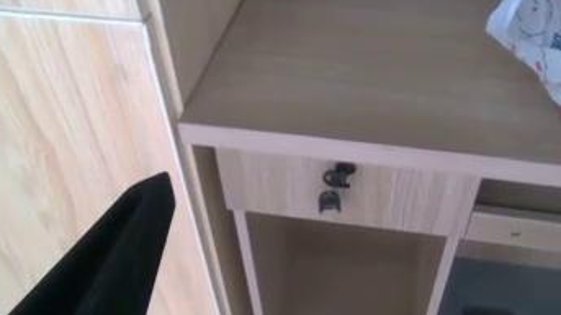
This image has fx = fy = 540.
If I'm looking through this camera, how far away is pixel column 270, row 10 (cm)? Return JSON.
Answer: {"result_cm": 66.3}
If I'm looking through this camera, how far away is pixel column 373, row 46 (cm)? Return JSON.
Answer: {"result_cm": 60.4}
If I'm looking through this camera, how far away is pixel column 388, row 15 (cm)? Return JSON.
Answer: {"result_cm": 64.7}
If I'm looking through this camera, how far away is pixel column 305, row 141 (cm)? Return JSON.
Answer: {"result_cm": 50.6}
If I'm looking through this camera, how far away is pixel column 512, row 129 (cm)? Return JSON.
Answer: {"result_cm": 50.1}
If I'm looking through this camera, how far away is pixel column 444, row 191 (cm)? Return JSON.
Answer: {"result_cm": 52.9}
